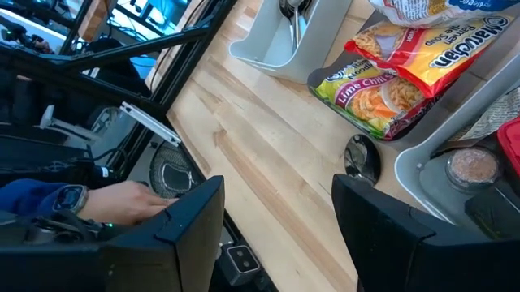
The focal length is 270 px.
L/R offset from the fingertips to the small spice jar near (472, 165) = 17 cm to the right
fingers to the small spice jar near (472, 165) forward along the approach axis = 11 cm
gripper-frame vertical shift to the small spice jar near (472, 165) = 4 cm down
